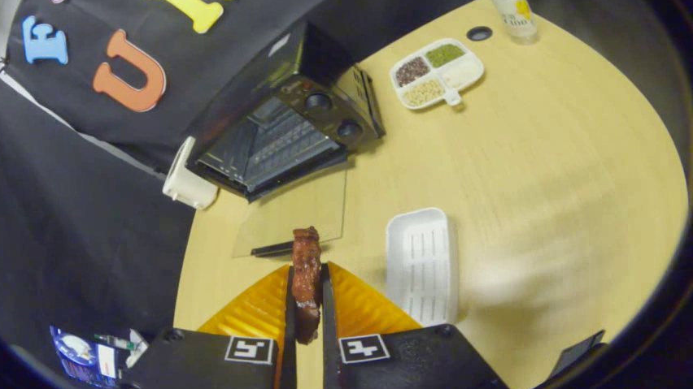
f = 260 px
In terms of depth, which comes first from the camera: point (497,252) or point (175,103)?
Answer: point (497,252)
Q: distance between point (347,5) and point (422,265) in millimetres? A rough figure will do. Number only.
Answer: 680
Estimate the camera's range to point (422,265). (in millimetres) A rough figure will do. Number only.
Answer: 296
What's the distance from my viewpoint to point (519,92) in millimetres? A rough figure will do. Number only.
Answer: 308
Find the distance between point (407,269) and the camera. (in millimetres) A rough figure will do. Number only.
Answer: 306
